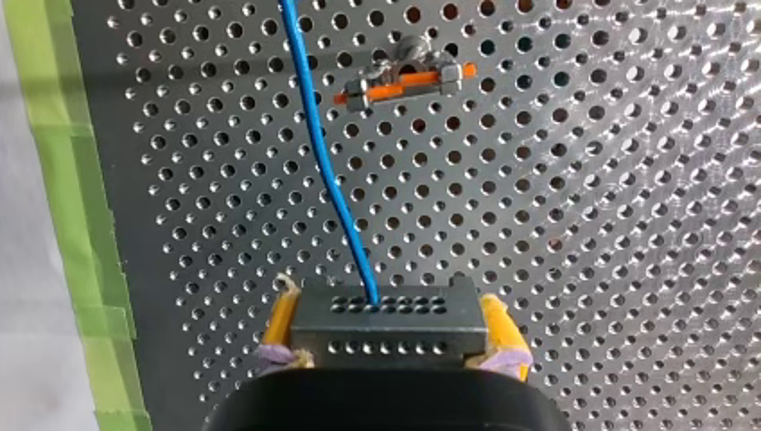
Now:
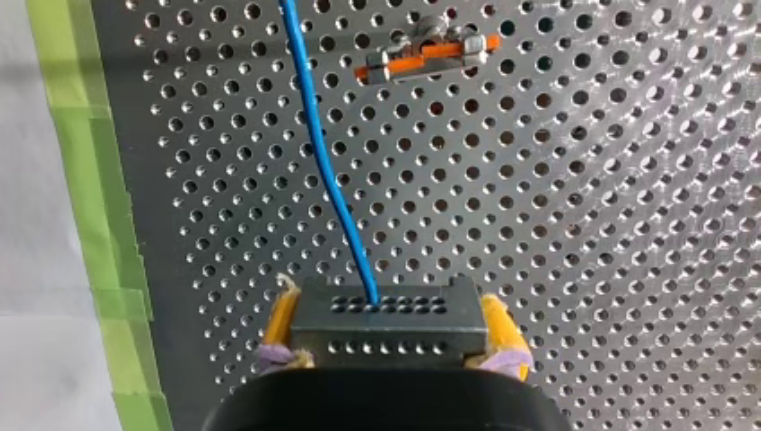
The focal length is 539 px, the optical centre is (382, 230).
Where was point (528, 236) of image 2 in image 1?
[510, 250]
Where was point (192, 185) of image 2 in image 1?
[176, 203]
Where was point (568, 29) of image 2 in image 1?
[546, 48]
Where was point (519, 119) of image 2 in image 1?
[500, 136]
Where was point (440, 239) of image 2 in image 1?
[423, 253]
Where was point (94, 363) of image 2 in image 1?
[76, 382]
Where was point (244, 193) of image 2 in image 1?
[228, 210]
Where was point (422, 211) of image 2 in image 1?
[406, 227]
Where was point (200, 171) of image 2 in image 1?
[183, 189]
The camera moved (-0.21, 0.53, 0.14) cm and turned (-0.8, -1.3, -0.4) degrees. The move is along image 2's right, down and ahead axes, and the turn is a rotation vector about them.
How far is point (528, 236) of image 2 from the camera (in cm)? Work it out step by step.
Same point in image 1: (510, 250)
Lens distortion: small
Without the rotation = (510, 250) rotated by (0.8, 1.3, 0.4) degrees = (523, 243)
Parallax in y = 243 - 236 = 7 px, too small to triangulate
Depth: about 33.8 cm
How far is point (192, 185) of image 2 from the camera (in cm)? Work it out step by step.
Same point in image 1: (176, 203)
Lens distortion: small
Without the rotation = (176, 203) rotated by (0.8, 1.3, 0.4) degrees = (190, 194)
Parallax in y = 194 - 185 = 9 px, too small to triangulate
Depth: about 35.3 cm
